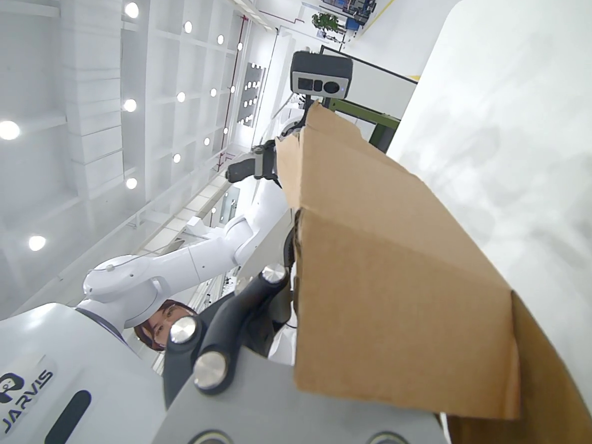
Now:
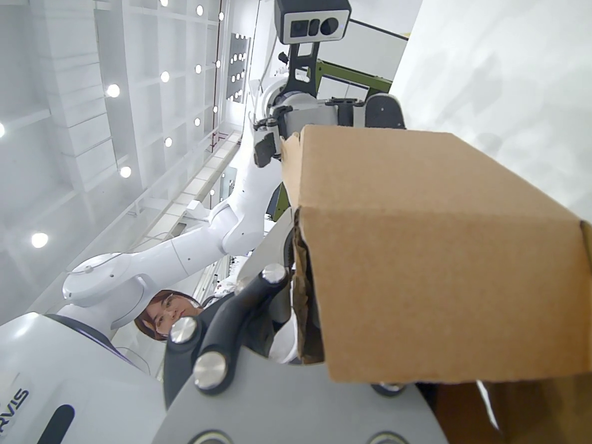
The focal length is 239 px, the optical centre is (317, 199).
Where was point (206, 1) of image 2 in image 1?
[227, 32]
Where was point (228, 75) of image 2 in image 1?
[240, 100]
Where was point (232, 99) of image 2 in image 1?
[242, 122]
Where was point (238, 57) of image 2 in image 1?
[252, 84]
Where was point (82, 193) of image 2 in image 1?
[85, 200]
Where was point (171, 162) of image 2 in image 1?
[177, 178]
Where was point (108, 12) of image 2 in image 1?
[134, 32]
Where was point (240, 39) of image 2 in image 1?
[255, 69]
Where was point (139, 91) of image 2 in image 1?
[154, 107]
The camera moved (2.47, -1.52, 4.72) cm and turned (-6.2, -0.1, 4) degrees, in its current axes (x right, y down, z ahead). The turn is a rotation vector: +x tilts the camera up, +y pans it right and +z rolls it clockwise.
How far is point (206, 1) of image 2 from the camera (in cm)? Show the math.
Match in image 1: (227, 32)
Lens distortion: too large to triangulate
Depth ≈ 483.7 cm
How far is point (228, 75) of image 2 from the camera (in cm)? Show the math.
Match in image 1: (240, 100)
Lens distortion: small
Without the rotation = (240, 100) rotated by (6.2, 0.1, -4) degrees = (228, 74)
Parallax in y = 74 − 75 = -1 px, too small to triangulate
Depth ≈ 577.6 cm
